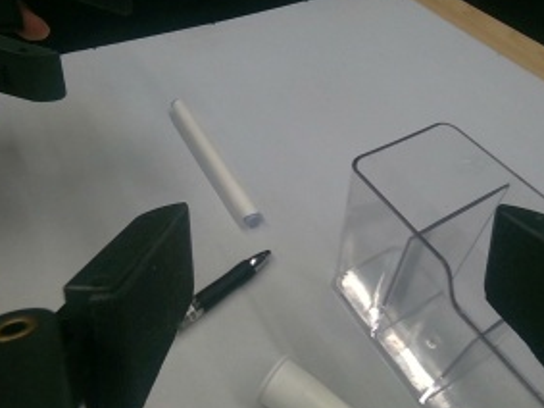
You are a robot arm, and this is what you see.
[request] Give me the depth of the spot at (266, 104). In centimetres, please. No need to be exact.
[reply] About 38 centimetres from the camera.
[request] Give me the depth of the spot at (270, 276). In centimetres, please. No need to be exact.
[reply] About 26 centimetres from the camera.
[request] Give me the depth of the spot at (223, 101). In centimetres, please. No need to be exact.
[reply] About 38 centimetres from the camera.
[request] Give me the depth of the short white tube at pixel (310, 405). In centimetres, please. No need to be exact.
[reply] About 19 centimetres from the camera.
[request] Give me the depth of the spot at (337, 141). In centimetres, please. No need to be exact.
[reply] About 35 centimetres from the camera.
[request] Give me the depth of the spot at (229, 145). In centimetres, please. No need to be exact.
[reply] About 34 centimetres from the camera.
